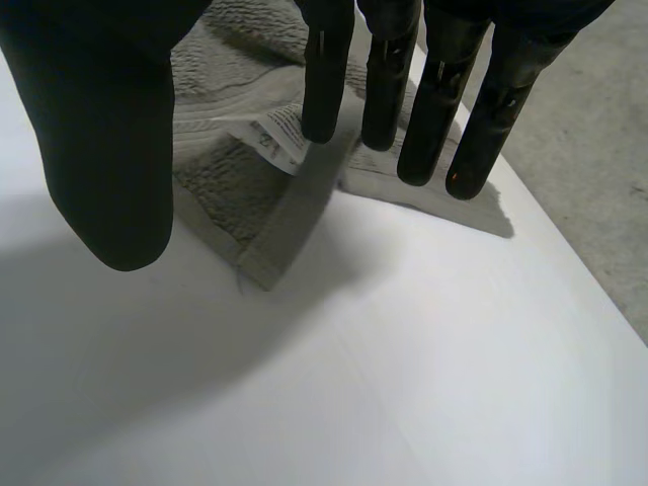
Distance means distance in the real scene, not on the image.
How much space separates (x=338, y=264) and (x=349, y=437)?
0.253ft

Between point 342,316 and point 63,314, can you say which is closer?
point 63,314

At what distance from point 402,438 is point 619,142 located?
22.03 inches

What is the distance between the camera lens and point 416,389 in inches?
7.23

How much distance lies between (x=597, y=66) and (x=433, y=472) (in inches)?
22.91

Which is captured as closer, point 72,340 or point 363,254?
point 72,340

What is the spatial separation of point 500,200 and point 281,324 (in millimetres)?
368

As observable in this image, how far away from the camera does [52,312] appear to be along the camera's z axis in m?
0.110

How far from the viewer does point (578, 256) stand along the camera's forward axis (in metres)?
0.584

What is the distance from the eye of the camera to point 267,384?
0.455ft

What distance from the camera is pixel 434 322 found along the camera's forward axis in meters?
0.219

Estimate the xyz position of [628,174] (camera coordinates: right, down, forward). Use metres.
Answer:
(0.414, -0.088, 0.531)

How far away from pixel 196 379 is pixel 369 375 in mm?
77

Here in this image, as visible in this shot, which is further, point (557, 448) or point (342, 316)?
point (557, 448)

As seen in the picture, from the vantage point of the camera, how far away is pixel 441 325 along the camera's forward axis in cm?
22.2

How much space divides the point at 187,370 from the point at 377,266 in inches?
4.59

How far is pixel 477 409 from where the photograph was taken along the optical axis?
20.4 centimetres

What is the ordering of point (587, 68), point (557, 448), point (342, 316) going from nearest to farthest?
1. point (342, 316)
2. point (557, 448)
3. point (587, 68)

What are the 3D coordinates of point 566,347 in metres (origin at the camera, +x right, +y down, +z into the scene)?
(0.205, 0.090, 0.329)

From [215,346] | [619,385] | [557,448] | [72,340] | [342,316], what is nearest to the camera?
[72,340]

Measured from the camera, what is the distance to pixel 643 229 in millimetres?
535

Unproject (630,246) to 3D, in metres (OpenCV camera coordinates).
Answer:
(0.429, 0.010, 0.547)

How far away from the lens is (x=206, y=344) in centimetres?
13.1
